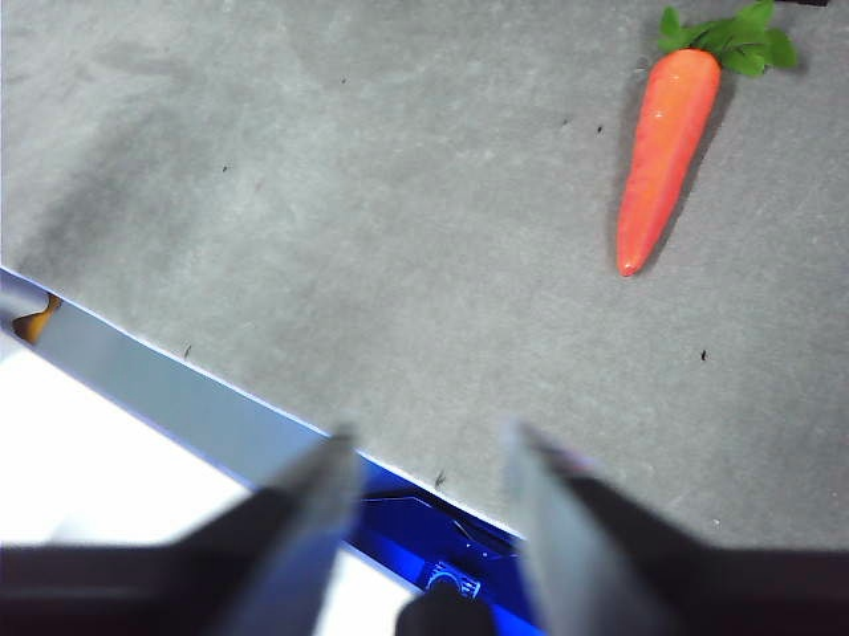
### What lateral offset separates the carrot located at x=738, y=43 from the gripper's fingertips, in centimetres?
Should be 18.2 centimetres to the right.

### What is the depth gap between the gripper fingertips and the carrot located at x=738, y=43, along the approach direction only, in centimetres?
The carrot located at x=738, y=43 is 27.7 centimetres ahead.

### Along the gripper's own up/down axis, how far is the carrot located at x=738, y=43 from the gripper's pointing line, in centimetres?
Jog 9.5 centimetres up.

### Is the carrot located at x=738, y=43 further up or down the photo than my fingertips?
The carrot located at x=738, y=43 is further up in the photo.

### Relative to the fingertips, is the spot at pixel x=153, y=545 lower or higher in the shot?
In the shot, the spot at pixel x=153, y=545 appears lower than the fingertips.

